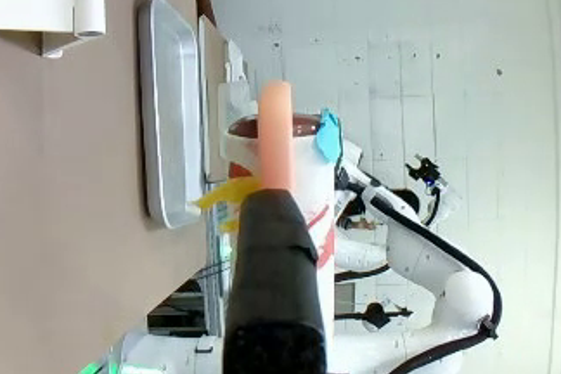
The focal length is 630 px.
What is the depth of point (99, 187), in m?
0.733
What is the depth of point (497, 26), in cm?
342.6
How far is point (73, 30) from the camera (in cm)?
49.9
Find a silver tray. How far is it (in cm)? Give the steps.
Location: (182, 163)
Opposite edges: (167, 2), (176, 225)
Size in pixels = √((176 − 167)² + (225 − 2)²) = 223 px
Actual size ≈ 36.7 cm
Depth = focal length × actual size ÷ size in pixels = 630 × 36.7 ÷ 223 = 103.7 cm
